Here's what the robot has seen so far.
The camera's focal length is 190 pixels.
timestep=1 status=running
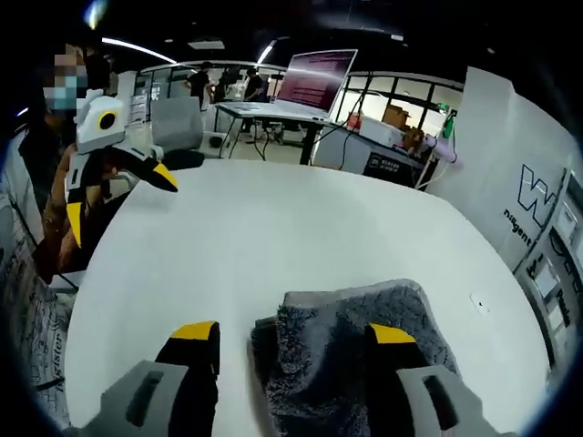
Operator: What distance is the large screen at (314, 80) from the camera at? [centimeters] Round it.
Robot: 45 cm
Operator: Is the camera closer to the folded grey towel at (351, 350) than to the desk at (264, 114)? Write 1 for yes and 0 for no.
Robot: 1
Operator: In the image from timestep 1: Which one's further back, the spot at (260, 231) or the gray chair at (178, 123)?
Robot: The gray chair at (178, 123)
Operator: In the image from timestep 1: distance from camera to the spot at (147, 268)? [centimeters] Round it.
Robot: 16 cm
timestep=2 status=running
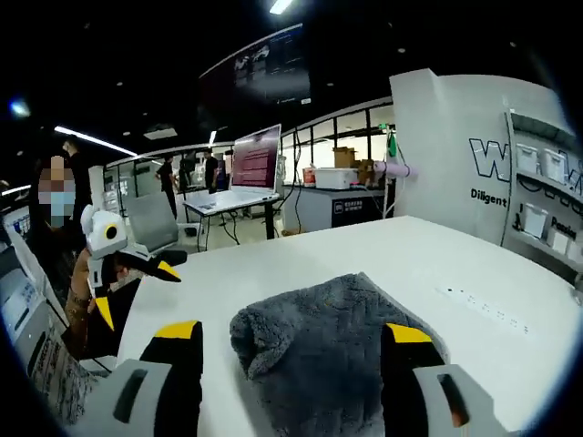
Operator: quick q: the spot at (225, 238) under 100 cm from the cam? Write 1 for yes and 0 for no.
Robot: 0
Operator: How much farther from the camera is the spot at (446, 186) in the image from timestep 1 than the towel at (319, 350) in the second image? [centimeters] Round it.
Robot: 159 cm
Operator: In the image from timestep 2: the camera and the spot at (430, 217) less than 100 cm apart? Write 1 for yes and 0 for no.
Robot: 0
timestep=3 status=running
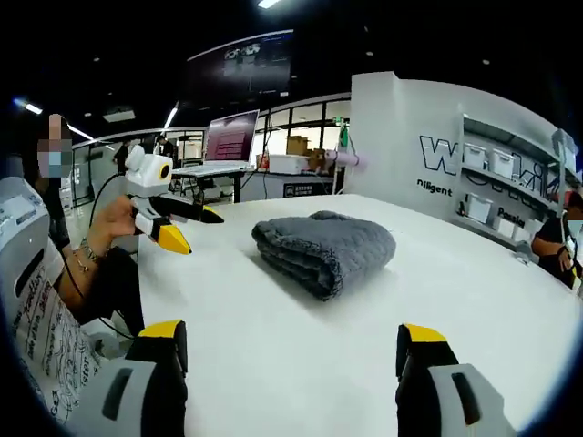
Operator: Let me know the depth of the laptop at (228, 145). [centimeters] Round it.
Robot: 74 cm
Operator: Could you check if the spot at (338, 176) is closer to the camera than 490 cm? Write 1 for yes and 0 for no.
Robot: 1
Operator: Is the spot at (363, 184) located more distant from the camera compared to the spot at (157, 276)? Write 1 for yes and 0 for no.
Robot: 1
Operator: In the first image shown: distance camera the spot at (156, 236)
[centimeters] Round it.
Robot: 20 cm
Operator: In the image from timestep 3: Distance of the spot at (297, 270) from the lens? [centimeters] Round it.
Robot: 24 cm
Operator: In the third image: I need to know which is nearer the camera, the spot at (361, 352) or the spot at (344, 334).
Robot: The spot at (361, 352)
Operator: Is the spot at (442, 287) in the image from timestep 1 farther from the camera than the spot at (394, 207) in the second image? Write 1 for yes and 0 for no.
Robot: 0
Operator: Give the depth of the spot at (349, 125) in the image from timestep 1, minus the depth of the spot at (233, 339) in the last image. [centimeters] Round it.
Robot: 187 cm
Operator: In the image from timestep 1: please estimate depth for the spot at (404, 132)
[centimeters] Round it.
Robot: 195 cm
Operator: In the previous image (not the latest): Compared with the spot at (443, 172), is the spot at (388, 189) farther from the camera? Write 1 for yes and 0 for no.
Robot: 1
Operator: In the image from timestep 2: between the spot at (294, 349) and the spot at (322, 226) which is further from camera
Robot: The spot at (322, 226)
